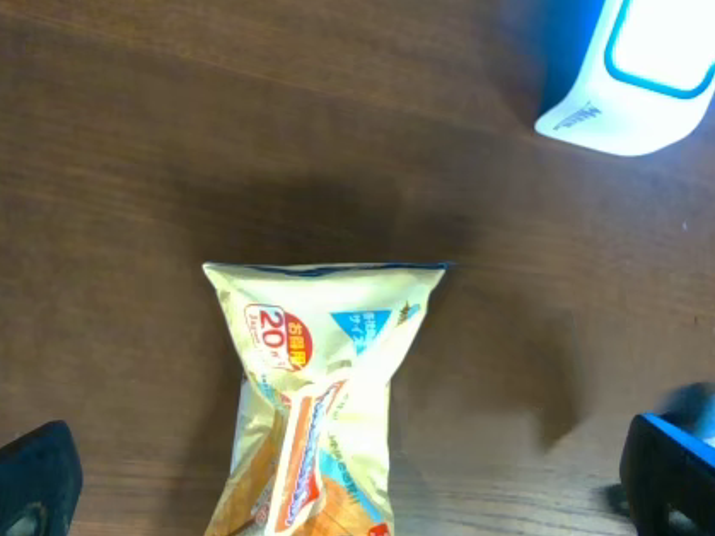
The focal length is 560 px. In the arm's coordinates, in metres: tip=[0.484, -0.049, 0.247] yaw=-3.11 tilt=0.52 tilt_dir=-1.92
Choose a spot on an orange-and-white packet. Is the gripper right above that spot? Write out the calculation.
Orange-and-white packet: pixel (325, 320)
Spot straight below the gripper: (277, 331)
Gap right in the image ~ 0.022 m
Gap up in the image ~ 0.005 m
Image right, in the arm's axes = (cos(yaw), sin(yaw)) = (cos(-3.11), sin(-3.11)) = (-1.000, -0.032)
Image up, in the arm's axes = (-sin(yaw), cos(yaw)) = (0.032, -1.000)
Move = gap right * image right + gap up * image up = 0.022 * (-1.000, -0.032) + 0.005 * (0.032, -1.000) = (-0.022, -0.006) m
Goal = tip + move = (0.484, -0.049) + (-0.022, -0.006) = (0.462, -0.055) m
Distance to move = sqrt((-0.022)**2 + (-0.006)**2) = 0.023 m
Lined up (within 0.02 m)? 0.023 >= 0.02, so no
